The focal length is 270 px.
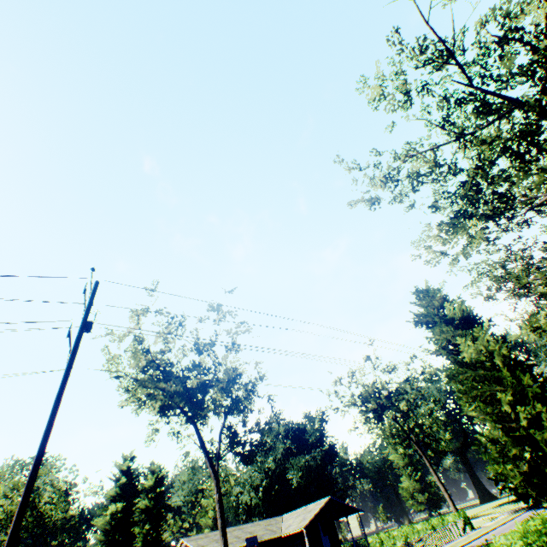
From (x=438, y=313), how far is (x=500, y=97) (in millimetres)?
14756

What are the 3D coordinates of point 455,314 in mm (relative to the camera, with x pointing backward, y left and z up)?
(-20172, -13458, -2994)

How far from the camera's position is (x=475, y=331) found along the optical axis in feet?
59.0

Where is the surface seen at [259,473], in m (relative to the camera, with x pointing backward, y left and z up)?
(-53.94, 2.78, -39.36)

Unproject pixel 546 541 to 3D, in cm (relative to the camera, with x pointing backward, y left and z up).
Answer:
(-877, -876, -860)

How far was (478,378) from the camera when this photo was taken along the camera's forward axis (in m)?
17.4

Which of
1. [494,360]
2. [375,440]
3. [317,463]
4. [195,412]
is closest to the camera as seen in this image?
[494,360]

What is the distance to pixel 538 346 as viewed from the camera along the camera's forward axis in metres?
69.7

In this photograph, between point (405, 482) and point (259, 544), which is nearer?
point (259, 544)

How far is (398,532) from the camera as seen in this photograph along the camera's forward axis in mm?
37000

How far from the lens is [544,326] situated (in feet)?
115

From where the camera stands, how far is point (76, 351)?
336 inches

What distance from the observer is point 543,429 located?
15.5 m

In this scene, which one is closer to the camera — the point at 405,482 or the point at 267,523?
the point at 267,523

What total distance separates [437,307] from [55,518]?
302 feet

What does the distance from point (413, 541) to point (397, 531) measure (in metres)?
14.4

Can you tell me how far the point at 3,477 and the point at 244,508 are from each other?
74665mm

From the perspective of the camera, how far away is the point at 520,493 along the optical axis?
14.9 m

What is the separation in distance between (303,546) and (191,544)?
1456 cm

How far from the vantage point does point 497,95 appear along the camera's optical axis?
43.9 feet

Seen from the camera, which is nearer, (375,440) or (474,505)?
(375,440)

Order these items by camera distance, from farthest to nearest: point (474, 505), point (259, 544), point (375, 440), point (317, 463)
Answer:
point (474, 505), point (317, 463), point (375, 440), point (259, 544)

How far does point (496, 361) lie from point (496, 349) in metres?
0.85
